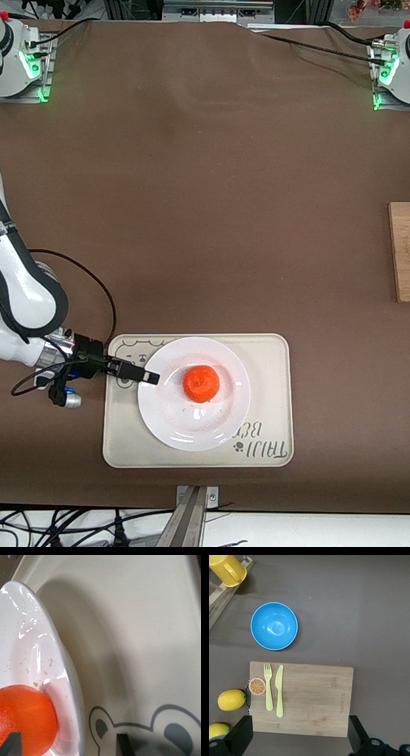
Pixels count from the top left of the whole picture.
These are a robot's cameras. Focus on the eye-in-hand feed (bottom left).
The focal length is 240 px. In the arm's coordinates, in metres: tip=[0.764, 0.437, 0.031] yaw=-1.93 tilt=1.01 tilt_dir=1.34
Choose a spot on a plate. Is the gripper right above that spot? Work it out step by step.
Plate: pixel (22, 632)
Going straight down, the gripper lands at: (101, 733)
Error right in the picture ≈ -0.125 m
Error up in the picture ≈ 0.065 m
Picture right, in the arm's axes = (cos(yaw), sin(yaw)) = (cos(-1.93), sin(-1.93)) = (-0.352, -0.936)
Picture up, in the arm's axes = (-sin(yaw), cos(yaw)) = (0.936, -0.352)
Move = error right * picture right + error up * picture up = -0.125 * (-0.352, -0.936) + 0.065 * (0.936, -0.352) = (0.105, 0.094) m
Target = tip + move = (0.764, 0.437) + (0.105, 0.094) = (0.869, 0.531) m
Distance to move = sqrt(0.105^2 + 0.094^2) = 0.141 m
Lined up (within 0.02 m)? 0.141 >= 0.02, so no
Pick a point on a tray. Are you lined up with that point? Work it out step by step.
Tray: pixel (133, 602)
Going straight down, the gripper lands at: (101, 733)
Error right in the picture ≈ 0.028 m
Error up in the picture ≈ 0.095 m
Picture right, in the arm's axes = (cos(yaw), sin(yaw)) = (cos(-1.93), sin(-1.93)) = (-0.352, -0.936)
Picture up, in the arm's axes = (-sin(yaw), cos(yaw)) = (0.936, -0.352)
Move = error right * picture right + error up * picture up = 0.028 * (-0.352, -0.936) + 0.095 * (0.936, -0.352) = (0.079, -0.060) m
Target = tip + move = (0.764, 0.437) + (0.079, -0.060) = (0.843, 0.377) m
Distance to move = sqrt(0.079^2 + (-0.060)^2) = 0.099 m
Lined up (within 0.02 m)? 0.099 >= 0.02, so no
